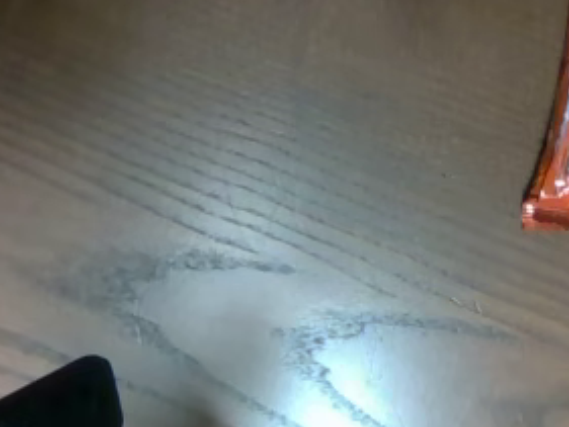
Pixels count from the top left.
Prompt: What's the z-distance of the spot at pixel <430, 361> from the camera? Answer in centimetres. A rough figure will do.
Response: Looks like 30 centimetres.

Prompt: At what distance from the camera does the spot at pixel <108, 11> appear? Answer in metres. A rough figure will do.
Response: Roughly 0.28 metres from the viewpoint.

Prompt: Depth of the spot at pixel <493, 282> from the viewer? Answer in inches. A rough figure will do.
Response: Maybe 11 inches.

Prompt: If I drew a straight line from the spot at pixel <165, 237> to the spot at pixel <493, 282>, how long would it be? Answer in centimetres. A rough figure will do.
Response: Approximately 15 centimetres.

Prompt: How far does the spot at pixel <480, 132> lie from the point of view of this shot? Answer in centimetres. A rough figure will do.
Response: Somewhere near 27 centimetres.

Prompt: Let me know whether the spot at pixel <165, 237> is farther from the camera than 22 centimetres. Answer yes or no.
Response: yes

